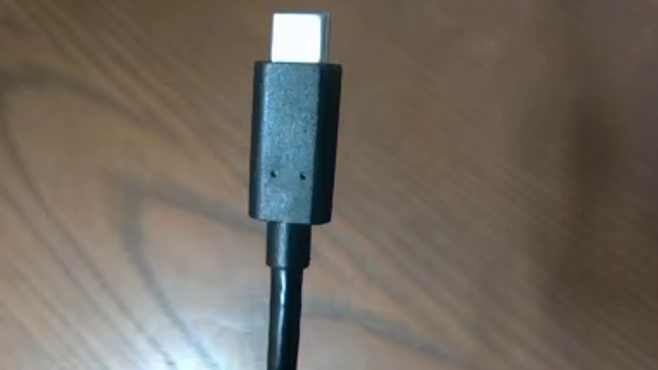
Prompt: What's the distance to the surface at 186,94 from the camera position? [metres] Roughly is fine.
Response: 0.29

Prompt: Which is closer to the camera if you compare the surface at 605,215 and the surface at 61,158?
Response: surface at 605,215

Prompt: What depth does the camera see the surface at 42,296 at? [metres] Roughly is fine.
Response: 0.28

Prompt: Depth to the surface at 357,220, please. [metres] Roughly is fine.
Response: 0.27

